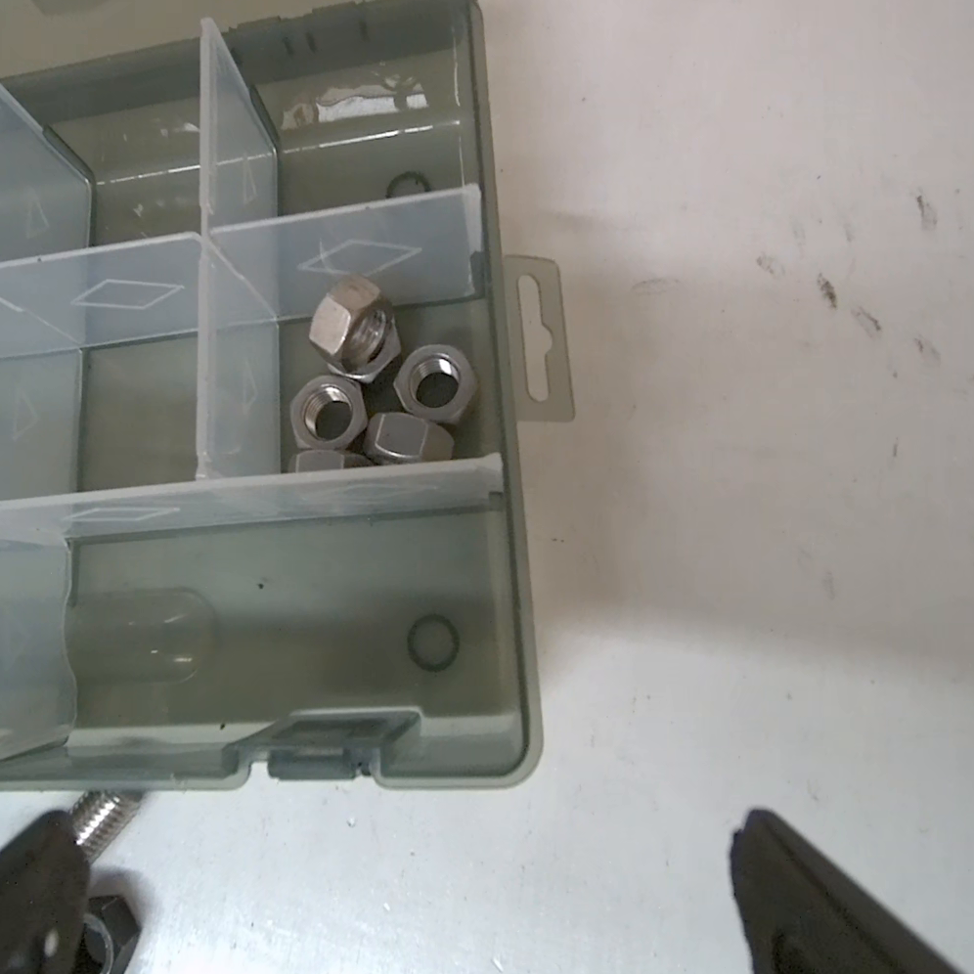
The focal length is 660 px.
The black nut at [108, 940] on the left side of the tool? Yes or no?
Yes
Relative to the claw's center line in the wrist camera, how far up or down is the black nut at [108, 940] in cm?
Just 10.7 centimeters down.
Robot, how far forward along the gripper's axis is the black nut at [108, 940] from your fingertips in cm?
5.2 centimeters.
